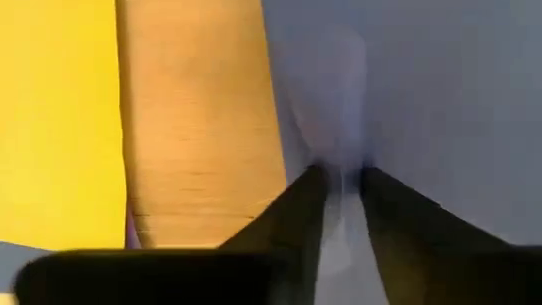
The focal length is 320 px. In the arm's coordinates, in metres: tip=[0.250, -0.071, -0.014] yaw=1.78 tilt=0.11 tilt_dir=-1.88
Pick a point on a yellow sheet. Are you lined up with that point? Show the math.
Yellow sheet: at (61, 171)
Going straight down, the gripper lands at: (347, 180)
Gap right in the picture ≈ -0.096 m
Gap up in the picture ≈ 0.003 m
Picture right, in the arm's axes = (cos(yaw), sin(yaw)) = (cos(1.78), sin(1.78)) = (-0.208, 0.978)
Picture up, in the arm's axes = (-sin(yaw), cos(yaw)) = (-0.978, -0.208)
Move = gap right × picture right + gap up × picture up = -0.096 × (-0.208, 0.978) + 0.003 × (-0.978, -0.208) = (0.017, -0.095) m
New position = tip + move = (0.250, -0.071) + (0.017, -0.095) = (0.267, -0.166) m
Distance to move = √(0.017² + (-0.095)²) = 0.097 m
Lined up (within 0.02 m)? 0.097 ≥ 0.02, so no
